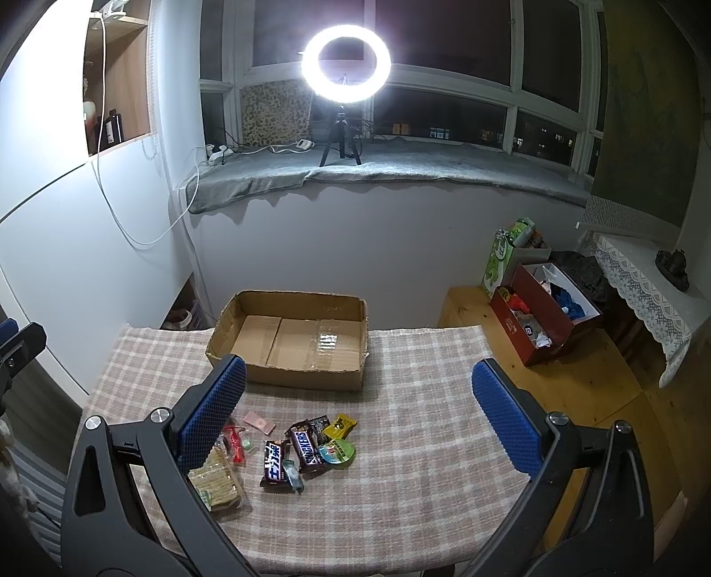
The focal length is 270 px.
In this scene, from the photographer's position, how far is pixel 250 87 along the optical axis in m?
1.073

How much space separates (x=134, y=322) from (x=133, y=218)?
0.905ft

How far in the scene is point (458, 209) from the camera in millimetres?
829

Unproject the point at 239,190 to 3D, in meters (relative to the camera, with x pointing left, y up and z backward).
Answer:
(0.351, 0.269, -0.738)

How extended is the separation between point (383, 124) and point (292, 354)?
4.377 ft

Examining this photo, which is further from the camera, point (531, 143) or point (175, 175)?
point (531, 143)

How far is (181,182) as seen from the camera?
0.740 m

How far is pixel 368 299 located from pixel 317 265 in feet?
0.789

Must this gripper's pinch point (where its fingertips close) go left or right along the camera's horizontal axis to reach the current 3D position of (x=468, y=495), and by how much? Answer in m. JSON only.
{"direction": "right", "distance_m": 0.150}

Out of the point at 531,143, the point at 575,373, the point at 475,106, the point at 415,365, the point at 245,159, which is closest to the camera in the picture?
the point at 415,365

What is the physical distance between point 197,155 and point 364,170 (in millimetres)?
663

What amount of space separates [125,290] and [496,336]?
3.643 ft

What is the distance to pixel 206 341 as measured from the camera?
47.7 cm

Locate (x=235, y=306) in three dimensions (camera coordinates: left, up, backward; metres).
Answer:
(0.239, -0.052, -0.502)

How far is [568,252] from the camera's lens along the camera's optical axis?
0.886 meters

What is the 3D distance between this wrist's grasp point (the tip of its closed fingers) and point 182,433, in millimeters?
87

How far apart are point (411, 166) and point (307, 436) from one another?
0.794m

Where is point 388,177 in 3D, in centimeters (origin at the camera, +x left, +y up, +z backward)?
(-9.3, 30.0, -75.5)

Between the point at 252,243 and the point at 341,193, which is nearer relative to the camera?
the point at 341,193

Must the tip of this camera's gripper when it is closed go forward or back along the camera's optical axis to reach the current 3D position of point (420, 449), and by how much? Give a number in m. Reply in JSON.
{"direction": "forward", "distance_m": 0.202}

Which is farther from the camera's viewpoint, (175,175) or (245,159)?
(245,159)

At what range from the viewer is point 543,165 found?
1.413 metres

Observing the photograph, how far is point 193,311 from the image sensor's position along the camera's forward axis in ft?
3.020

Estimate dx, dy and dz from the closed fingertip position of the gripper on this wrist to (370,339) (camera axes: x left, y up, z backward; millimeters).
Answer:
(-25, -74, -375)

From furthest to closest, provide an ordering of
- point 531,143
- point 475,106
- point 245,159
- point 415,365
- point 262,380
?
point 531,143, point 475,106, point 245,159, point 415,365, point 262,380

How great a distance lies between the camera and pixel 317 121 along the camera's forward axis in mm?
1201

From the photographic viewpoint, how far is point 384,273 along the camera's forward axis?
960mm
